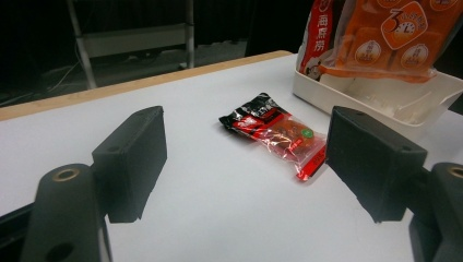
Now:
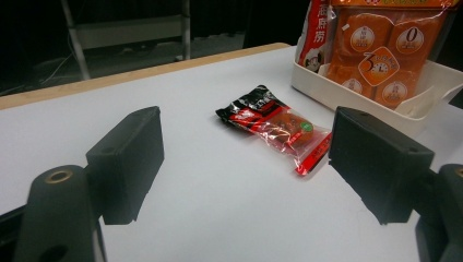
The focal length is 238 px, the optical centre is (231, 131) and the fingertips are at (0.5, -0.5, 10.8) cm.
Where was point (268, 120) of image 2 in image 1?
[269, 127]
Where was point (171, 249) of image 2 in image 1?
[176, 251]
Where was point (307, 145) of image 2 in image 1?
[308, 151]
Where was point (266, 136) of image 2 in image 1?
[268, 143]
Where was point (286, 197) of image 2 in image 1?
[287, 201]
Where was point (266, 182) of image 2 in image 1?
[268, 188]
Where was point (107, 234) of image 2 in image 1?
[113, 235]
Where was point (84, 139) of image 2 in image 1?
[92, 143]
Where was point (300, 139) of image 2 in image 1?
[301, 145]
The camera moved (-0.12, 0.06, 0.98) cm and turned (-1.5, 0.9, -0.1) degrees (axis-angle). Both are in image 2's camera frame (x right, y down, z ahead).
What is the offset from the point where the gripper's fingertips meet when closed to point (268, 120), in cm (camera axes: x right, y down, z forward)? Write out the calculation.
Same point in image 1: (269, 127)
Lens distortion: small
Without the rotation = (269, 127) rotated by (1.5, -0.9, 0.1) degrees = (265, 121)
Disparity in x = 265 - 268 = -3 px, too small to triangulate
Depth ≈ 33.9 cm
Right of the camera = (x - centre x) · depth / focal length = (268 - 231) · 33.9 / 238 = 5.3 cm
Down from the camera = (y - centre y) · depth / focal length = (120 - 131) · 33.9 / 238 = -1.6 cm
From the fingertips = (right, down, depth) - fingertips = (5.3, -1.6, 33.9) - (0.5, -0.5, 10.8) = (4.8, -1.1, 23.1) cm
Between the fingers? no
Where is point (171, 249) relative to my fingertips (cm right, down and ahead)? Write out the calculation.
Same point in image 1: (176, 251)
Lens distortion: small
Without the rotation = (176, 251) rotated by (1.5, -0.9, 0.1) degrees = (173, 244)
Disparity in y = 244 - 249 = -5 px, too small to triangulate
Depth ≈ 20.5 cm
Right of the camera = (x - centre x) · depth / focal length = (171 - 231) · 20.5 / 238 = -5.2 cm
Down from the camera = (y - centre y) · depth / focal length = (249 - 131) · 20.5 / 238 = 10.2 cm
From the fingertips = (right, down, depth) - fingertips = (-5.2, 10.2, 20.5) - (0.5, -0.5, 10.8) = (-5.7, 10.7, 9.7) cm
Between the fingers? no
